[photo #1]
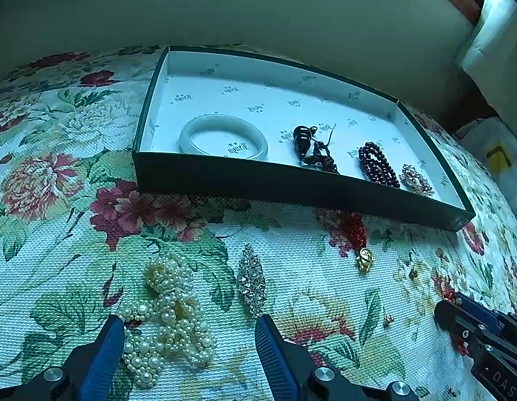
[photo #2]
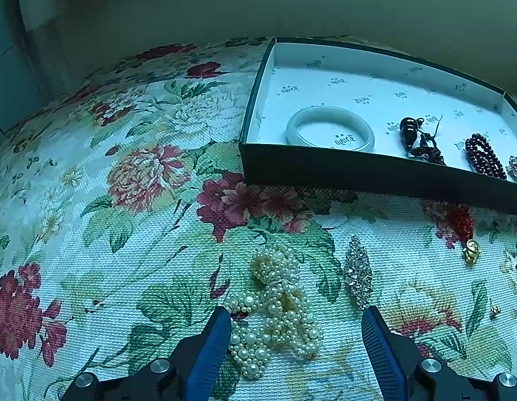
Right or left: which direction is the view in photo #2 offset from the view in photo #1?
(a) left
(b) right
(a)
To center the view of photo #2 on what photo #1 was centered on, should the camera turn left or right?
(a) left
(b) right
(b)
